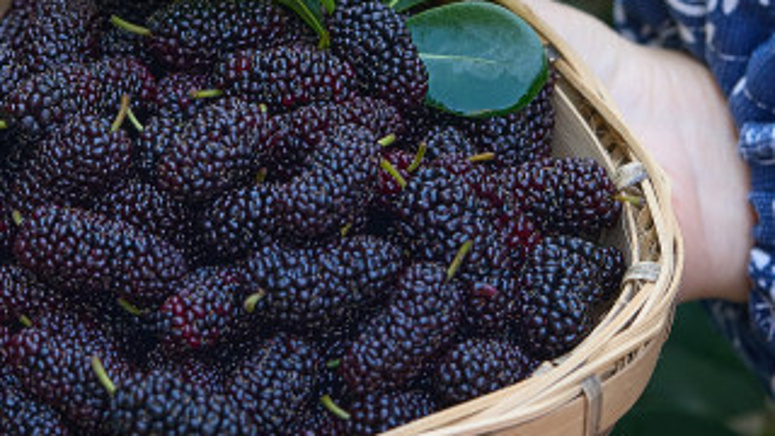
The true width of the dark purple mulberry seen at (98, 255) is 17 mm.
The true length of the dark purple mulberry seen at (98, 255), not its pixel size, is 36 mm.
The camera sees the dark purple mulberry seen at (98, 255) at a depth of 542 mm.
